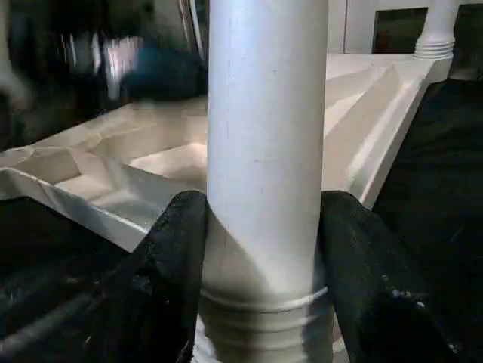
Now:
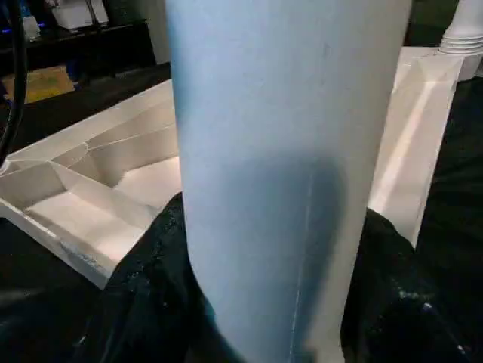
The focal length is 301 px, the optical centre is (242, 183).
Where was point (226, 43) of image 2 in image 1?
out of view
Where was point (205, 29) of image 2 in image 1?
out of view
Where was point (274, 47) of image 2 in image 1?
out of view
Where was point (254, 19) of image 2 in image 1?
out of view
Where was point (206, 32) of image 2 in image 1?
out of view
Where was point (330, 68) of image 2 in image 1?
out of view
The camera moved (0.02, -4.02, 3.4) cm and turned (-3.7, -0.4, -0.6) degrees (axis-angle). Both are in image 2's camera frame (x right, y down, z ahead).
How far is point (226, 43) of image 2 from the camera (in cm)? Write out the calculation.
Match in image 1: out of view, so can't triangulate
Depth ≈ 5.0 cm
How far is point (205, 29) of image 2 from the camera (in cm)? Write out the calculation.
Match in image 1: out of view, so can't triangulate
Depth ≈ 5.0 cm
